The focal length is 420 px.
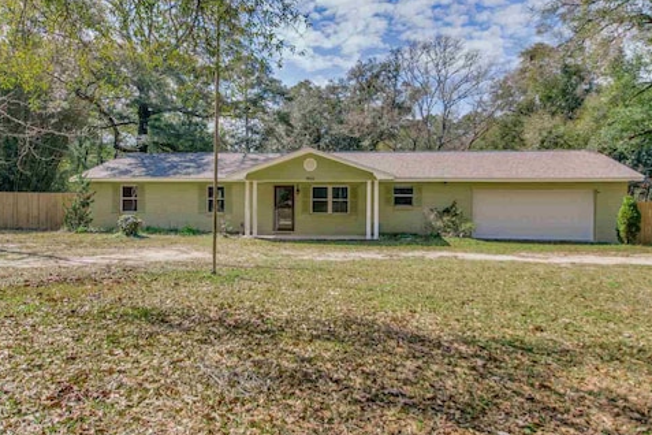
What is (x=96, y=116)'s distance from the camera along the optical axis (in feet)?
80.7

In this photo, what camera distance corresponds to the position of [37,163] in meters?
21.8

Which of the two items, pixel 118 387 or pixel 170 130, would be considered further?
pixel 170 130

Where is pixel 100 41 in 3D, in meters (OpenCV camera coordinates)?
(-3.36, -2.62, 6.25)

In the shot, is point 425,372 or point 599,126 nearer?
point 425,372

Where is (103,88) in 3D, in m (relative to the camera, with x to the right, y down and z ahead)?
(-3.41, -1.99, 6.44)

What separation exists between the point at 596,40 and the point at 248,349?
18183 mm

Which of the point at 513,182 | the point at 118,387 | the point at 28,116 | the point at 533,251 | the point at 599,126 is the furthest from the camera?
the point at 28,116

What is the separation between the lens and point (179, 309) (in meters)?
5.25

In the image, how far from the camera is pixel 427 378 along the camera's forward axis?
338 cm

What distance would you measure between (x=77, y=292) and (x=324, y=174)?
30.4 ft

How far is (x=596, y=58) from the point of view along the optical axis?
15721 mm

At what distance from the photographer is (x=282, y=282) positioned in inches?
277

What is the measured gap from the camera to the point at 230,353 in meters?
3.85

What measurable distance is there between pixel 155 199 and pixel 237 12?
12.2 metres

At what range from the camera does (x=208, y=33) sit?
6007mm

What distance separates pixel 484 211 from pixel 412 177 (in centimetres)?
286

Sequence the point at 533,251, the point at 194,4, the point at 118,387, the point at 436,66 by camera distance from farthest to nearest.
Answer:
the point at 436,66, the point at 533,251, the point at 194,4, the point at 118,387

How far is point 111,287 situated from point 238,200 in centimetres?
979

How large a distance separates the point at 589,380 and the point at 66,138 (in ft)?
85.5

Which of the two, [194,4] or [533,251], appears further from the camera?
[533,251]

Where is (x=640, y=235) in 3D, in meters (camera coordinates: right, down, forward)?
(10.24, 0.59, 13.36)

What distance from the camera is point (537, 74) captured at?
63.6 ft
